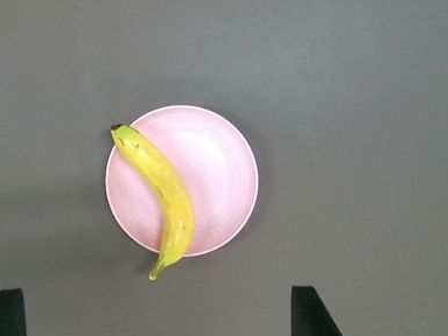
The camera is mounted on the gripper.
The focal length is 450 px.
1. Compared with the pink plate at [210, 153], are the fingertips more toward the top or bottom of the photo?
bottom
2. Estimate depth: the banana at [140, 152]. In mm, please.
553 millimetres
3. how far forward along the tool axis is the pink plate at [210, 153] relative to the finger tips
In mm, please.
436 millimetres
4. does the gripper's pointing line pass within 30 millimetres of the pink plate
no
